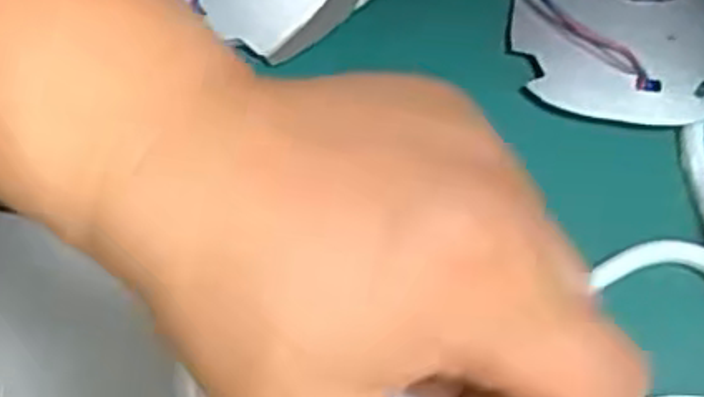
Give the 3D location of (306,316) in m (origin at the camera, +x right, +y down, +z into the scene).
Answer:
(-0.009, 0.024, 0.203)

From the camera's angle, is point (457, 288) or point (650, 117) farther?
point (650, 117)

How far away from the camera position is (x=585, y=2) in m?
0.602

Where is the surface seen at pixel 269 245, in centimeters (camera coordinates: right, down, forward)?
(-1.7, 1.0, 20.3)

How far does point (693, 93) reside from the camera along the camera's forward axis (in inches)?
22.75

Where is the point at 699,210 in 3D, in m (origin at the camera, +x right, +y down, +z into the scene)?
(0.193, 0.007, 0.572)

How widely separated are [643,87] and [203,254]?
42.2 cm

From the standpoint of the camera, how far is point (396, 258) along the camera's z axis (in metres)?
0.203

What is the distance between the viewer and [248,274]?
0.669 ft

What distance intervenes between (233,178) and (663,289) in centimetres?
39.0

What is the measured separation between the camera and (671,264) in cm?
54.6

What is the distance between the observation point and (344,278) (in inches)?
7.96

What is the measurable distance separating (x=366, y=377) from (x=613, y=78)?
0.414 metres

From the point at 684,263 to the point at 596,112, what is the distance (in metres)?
0.097

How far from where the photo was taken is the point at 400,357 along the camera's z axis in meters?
0.206

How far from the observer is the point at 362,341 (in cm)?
20.4

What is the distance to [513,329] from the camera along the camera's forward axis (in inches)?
8.03

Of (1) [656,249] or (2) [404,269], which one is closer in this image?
(2) [404,269]

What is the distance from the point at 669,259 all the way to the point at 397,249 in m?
0.380

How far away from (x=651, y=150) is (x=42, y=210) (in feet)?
1.388
